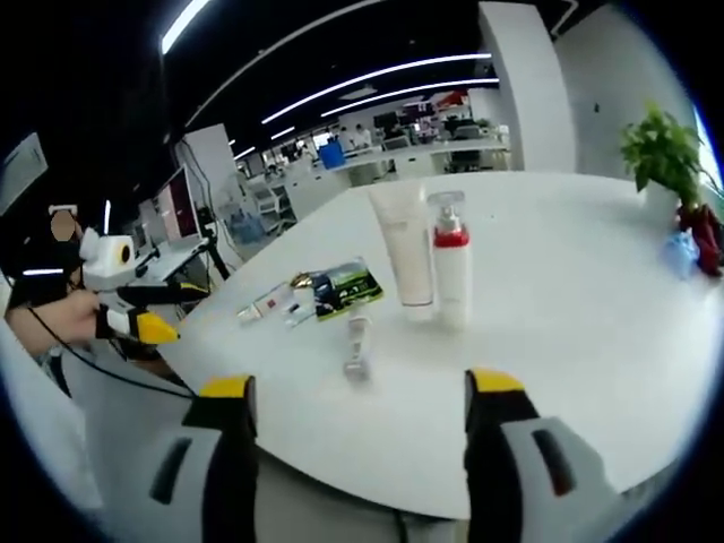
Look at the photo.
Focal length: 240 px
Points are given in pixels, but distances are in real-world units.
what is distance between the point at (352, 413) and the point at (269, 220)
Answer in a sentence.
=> The actual distance between the point at (352, 413) and the point at (269, 220) is close to 3.76 metres.
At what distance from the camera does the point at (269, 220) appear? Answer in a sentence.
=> The point at (269, 220) has a depth from the camera of 3.56 metres.
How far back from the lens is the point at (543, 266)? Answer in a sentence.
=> The distance from the camera to the point at (543, 266) comes out to 0.32 metres.
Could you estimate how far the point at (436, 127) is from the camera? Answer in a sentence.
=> Relative to the camera, the point at (436, 127) sits at a depth of 4.10 metres.
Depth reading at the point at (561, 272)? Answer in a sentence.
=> The distance from the camera to the point at (561, 272) comes out to 0.29 metres.
